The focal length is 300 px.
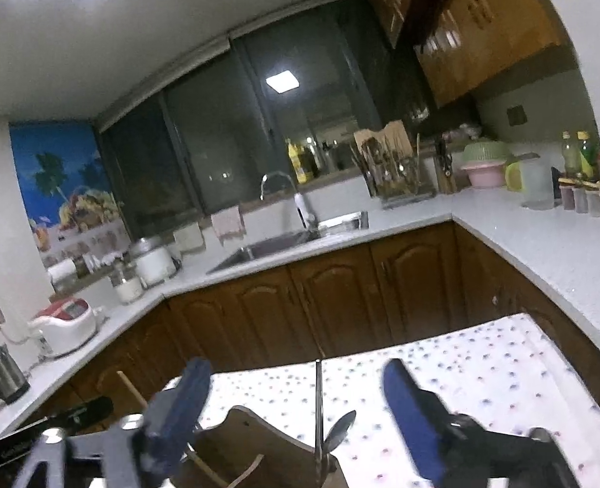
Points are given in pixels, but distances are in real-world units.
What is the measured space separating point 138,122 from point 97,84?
525 mm

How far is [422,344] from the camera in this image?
470mm

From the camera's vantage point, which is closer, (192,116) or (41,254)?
(41,254)

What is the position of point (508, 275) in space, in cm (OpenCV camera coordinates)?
(51.5, 6.1, 61.0)

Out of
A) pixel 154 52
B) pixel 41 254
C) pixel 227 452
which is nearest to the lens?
pixel 227 452

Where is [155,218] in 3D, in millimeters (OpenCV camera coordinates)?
(-1125, -227, 2153)

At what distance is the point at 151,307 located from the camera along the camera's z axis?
1.326 metres

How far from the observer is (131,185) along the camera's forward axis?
212.5 cm

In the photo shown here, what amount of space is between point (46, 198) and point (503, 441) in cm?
224.2

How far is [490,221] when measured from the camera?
0.798 m

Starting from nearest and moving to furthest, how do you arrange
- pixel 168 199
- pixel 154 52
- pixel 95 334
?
pixel 95 334 < pixel 154 52 < pixel 168 199

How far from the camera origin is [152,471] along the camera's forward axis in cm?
5.7

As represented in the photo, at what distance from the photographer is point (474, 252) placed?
2.864 feet

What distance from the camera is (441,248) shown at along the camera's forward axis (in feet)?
3.639

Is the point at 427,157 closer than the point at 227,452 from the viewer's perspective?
No

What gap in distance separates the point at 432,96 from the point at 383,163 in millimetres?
680

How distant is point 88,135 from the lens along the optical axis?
189.1 centimetres

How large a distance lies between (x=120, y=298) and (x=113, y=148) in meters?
1.380

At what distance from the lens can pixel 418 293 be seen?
1.174 m

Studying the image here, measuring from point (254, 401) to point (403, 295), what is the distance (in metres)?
0.888

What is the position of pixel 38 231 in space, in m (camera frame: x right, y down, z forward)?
(-1.609, -0.146, 1.331)

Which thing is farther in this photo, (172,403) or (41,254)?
(41,254)

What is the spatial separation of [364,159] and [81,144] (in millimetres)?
2093
